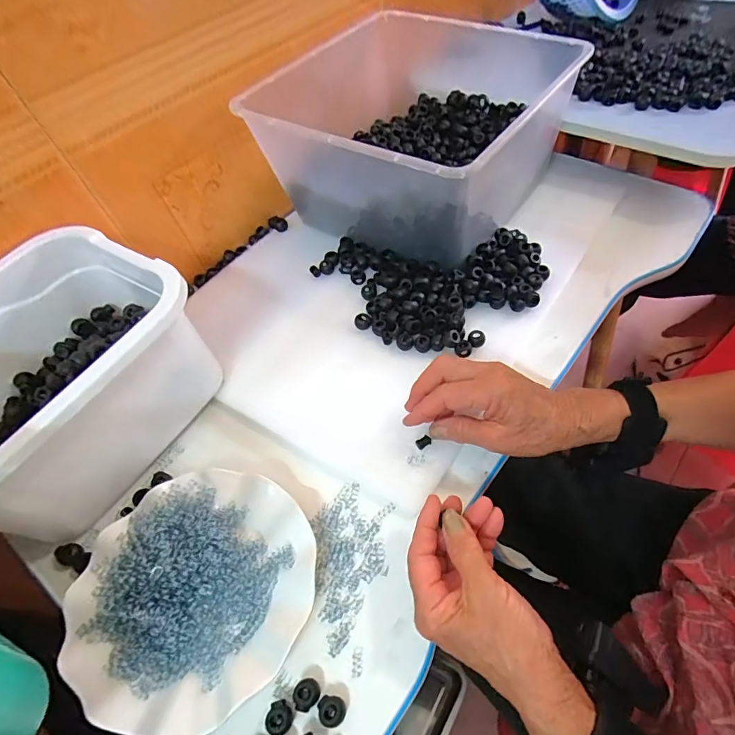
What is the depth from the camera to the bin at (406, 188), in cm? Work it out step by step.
Edges: (231, 111), (566, 111)
True size across the line of sight ~ 41.3 cm
Size in the image = 566 - 231 = 335 px
Focal length ~ 440 px
Distance from the camera = focal length * true size / size in the image = 440 * 41.3 / 335 = 54.2 cm
